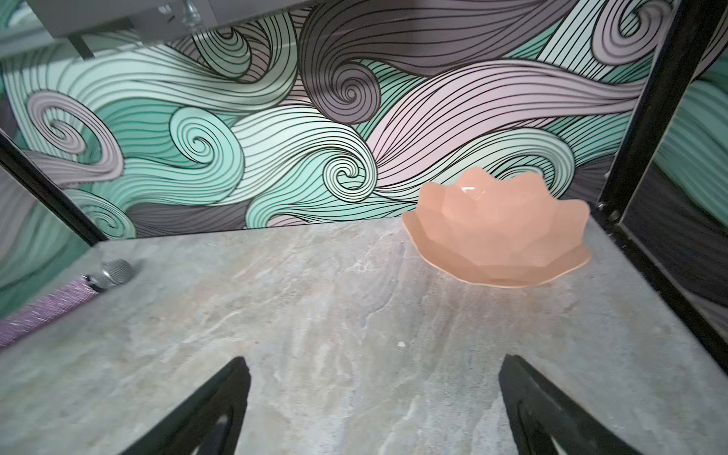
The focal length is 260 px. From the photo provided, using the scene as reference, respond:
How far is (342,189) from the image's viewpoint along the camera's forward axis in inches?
21.19

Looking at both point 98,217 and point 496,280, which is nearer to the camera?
point 496,280

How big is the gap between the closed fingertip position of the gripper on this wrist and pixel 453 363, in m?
0.25

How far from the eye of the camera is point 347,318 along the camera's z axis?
0.37 metres

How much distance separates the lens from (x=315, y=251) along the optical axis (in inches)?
19.19

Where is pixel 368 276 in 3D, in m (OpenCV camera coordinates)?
(-0.009, 0.081, 0.421)

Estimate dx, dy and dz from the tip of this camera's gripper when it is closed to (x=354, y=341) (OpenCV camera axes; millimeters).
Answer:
(-25, 96, 246)

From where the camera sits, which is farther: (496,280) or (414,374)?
(496,280)

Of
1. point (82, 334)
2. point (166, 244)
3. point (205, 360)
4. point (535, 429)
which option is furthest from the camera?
point (166, 244)

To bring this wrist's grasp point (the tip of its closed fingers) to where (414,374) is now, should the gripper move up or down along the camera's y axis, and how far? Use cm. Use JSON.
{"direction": "down", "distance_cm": 11.4}

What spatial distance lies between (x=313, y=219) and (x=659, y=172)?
0.60 m

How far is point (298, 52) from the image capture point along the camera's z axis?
15.77 inches

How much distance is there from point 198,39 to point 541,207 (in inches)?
23.48

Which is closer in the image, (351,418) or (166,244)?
(351,418)

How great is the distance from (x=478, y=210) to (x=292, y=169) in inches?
14.56

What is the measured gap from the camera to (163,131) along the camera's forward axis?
1.662 feet

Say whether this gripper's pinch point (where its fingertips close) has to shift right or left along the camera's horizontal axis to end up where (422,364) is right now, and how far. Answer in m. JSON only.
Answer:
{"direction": "right", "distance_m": 0.059}

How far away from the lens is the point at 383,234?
1.612ft

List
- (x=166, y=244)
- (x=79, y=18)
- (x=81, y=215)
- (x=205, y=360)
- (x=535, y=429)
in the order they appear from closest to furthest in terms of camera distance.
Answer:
1. (x=535, y=429)
2. (x=79, y=18)
3. (x=205, y=360)
4. (x=166, y=244)
5. (x=81, y=215)

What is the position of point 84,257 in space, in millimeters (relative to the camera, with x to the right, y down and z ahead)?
(-714, 77, 628)

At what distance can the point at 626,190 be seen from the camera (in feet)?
1.42

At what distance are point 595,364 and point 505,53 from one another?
387 millimetres

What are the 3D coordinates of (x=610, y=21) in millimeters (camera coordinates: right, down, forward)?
(308, -248, 334)

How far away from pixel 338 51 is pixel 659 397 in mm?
541

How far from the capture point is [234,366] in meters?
0.09

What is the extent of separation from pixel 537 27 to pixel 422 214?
0.947ft

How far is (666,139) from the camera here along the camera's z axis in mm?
366
